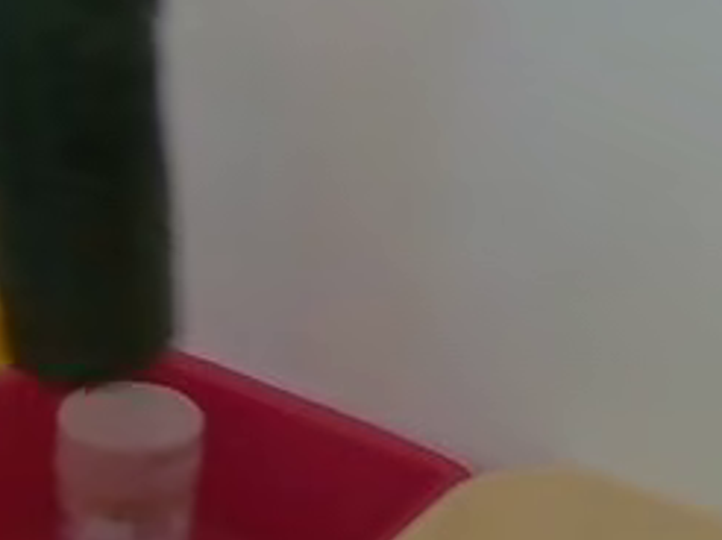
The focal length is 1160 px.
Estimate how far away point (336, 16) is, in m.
0.41
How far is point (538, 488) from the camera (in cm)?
42.0
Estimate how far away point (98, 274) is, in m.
0.24
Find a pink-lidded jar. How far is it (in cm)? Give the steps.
Location: (127, 438)
Opposite edges: (56, 471), (196, 489)
Apparent size = √((196 − 56)² + (489 − 471)²) = 141 px
True size ≈ 4.7 cm
Depth = focal length × true size / apparent size = 1160 × 4.7 / 141 = 38.7 cm
